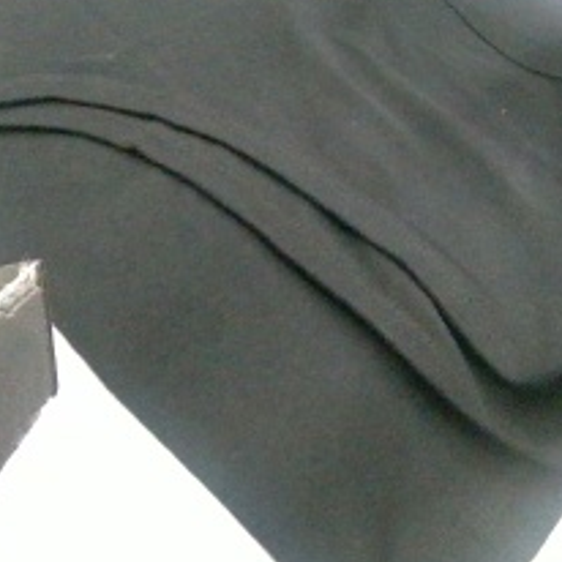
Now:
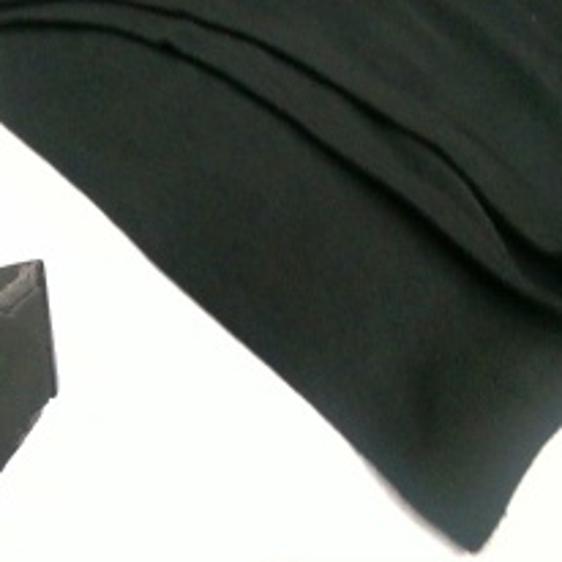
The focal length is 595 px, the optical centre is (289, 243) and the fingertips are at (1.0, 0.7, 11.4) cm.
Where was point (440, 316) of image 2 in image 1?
[400, 450]
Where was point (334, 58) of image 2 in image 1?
[302, 162]
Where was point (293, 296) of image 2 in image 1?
[252, 429]
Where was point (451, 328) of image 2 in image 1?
[411, 465]
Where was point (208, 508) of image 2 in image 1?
out of view
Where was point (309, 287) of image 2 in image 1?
[269, 419]
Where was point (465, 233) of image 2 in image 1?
[428, 358]
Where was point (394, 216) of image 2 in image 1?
[356, 338]
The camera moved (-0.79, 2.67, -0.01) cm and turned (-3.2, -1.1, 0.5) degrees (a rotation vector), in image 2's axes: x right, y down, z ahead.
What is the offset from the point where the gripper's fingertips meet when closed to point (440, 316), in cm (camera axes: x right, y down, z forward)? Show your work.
In image 1: (400, 450)
Lens distortion: small
Without the rotation = (400, 450) rotated by (3.2, 1.1, -0.5) degrees = (411, 413)
Parallax in y = 413 - 316 = 97 px
Pixels from centre = 413 - 243 = 170 px
Depth = (focal length × move down - pixels from centre × move ahead) / parallax = (595 × 2.67 - 170 × (-0.01)) / 97 = (1588.65 - (-1.7)) / 97 = 1590.35 / 97 = 16.4 cm
Right of the camera = (x - centre x) × depth / focal length = (440 - 289) × 16.4 / 595 = 4.2 cm
Down from the camera = (y - centre y) × depth / focal length = (316 - 243) × 16.4 / 595 = 2.0 cm
From the fingertips = (right, down, depth) - fingertips = (4.2, 2.0, 16.4) - (1.0, 0.7, 11.4) = (3.2, 1.3, 5.0) cm
Would closing now pinch that exact spot? no
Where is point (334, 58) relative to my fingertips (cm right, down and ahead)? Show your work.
In image 1: (302, 162)
Lens distortion: small
Without the rotation = (302, 162) rotated by (3.2, 1.1, -0.5) degrees = (313, 128)
Parallax in y = 128 - 58 = 70 px
Pixels from centre = 128 - 243 = -115 px
Depth = (focal length × move down - pixels from centre × move ahead) / parallax = (595 × 2.67 - (-115) × (-0.01)) / 70 = (1588.65 - 1.15) / 70 = 1587.5 / 70 = 22.7 cm
Right of the camera = (x - centre x) × depth / focal length = (334 - 289) × 22.7 / 595 = 1.7 cm
Down from the camera = (y - centre y) × depth / focal length = (58 - 243) × 22.7 / 595 = -7.1 cm
From the fingertips = (right, down, depth) - fingertips = (1.7, -7.1, 22.7) - (1.0, 0.7, 11.4) = (0.7, -7.8, 11.3) cm
Would closing now pinch that exact spot? no
